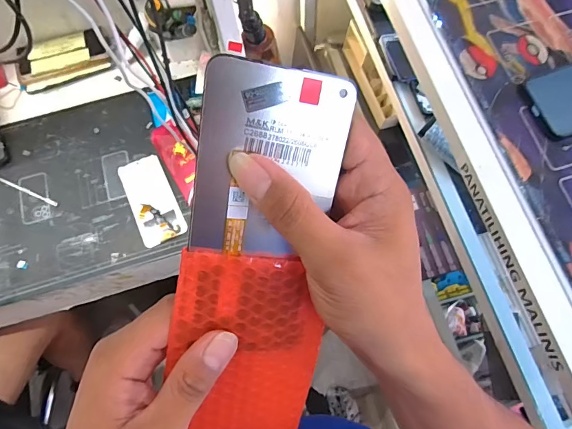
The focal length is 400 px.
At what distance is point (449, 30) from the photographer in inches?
16.88

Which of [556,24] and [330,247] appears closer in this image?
[330,247]

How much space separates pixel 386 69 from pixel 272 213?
0.540 m

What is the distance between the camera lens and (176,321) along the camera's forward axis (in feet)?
0.710

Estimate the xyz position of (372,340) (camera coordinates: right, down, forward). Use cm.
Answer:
(4.4, 6.4, 19.6)

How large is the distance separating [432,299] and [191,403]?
669 mm

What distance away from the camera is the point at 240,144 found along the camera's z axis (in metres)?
0.189

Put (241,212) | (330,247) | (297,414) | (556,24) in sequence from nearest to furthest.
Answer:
(330,247) < (241,212) < (297,414) < (556,24)

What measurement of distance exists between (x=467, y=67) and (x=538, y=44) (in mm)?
83

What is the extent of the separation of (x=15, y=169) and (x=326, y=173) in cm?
73.2

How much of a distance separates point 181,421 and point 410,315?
130 mm

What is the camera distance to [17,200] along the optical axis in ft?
2.331

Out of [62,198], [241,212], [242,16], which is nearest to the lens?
[241,212]

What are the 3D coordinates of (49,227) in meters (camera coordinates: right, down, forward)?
(-0.397, 0.023, 0.694)

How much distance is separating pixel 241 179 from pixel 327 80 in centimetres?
6.1

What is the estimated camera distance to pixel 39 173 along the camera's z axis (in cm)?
72.9

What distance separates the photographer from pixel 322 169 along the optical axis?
0.202 metres

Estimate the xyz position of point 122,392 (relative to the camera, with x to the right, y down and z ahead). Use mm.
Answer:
(-84, 92, 207)

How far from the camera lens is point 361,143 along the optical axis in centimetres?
19.7

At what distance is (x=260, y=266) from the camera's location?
0.211m

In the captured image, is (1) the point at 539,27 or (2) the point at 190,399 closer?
(2) the point at 190,399

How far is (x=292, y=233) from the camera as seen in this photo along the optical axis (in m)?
0.178

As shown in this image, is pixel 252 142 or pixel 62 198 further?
pixel 62 198
